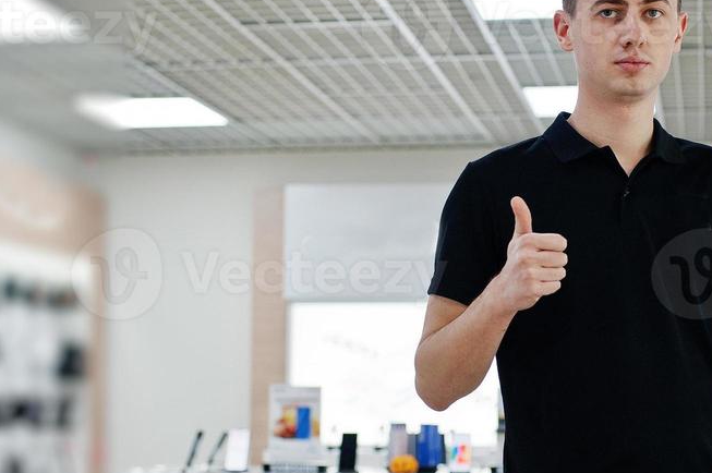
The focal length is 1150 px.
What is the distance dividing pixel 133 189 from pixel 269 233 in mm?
1108

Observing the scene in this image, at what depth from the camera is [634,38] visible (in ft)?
5.66

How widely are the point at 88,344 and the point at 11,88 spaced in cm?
63

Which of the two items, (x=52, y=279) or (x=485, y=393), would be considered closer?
(x=52, y=279)

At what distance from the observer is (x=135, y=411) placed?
3782 mm

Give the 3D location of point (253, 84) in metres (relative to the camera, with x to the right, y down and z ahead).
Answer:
(-0.32, -0.48, 3.80)

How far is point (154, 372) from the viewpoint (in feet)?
12.2

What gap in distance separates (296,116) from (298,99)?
8 centimetres

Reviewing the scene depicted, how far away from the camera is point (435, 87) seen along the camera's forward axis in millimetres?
4038

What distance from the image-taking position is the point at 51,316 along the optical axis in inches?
80.8

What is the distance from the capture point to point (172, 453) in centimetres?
381

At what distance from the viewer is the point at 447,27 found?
13.2 feet

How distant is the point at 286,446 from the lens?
4.03 meters

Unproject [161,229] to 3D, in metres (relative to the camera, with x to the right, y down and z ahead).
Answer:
(-0.54, -0.02, 3.34)

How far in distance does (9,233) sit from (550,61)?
2.60 meters

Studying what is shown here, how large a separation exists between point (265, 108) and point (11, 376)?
72.4 inches

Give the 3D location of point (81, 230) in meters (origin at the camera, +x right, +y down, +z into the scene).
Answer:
(-0.50, -0.01, 2.19)

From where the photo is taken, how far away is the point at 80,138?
2431mm

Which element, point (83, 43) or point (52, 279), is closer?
point (52, 279)

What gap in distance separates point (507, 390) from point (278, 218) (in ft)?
6.70

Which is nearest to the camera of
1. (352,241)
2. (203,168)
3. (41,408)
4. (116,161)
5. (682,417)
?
(682,417)

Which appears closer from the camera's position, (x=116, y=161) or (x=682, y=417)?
(x=682, y=417)

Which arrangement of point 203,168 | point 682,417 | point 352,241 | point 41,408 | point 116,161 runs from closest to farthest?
point 682,417 → point 41,408 → point 116,161 → point 203,168 → point 352,241
